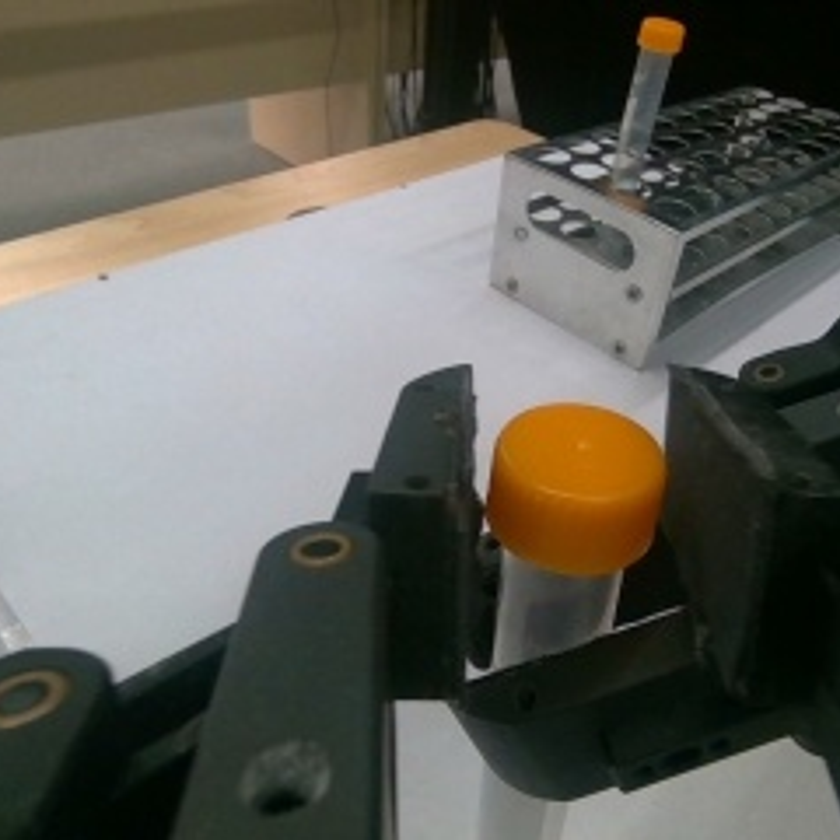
**Question:** I'm curious how wide the orange cap at pixel <579, 460> is. In cm, please. Digits only.
**Answer:** 2.0

**Question:** What's the distance from my viewpoint to the orange cap at pixel <579, 460> (cm)? Digits only.
**Answer:** 9.0

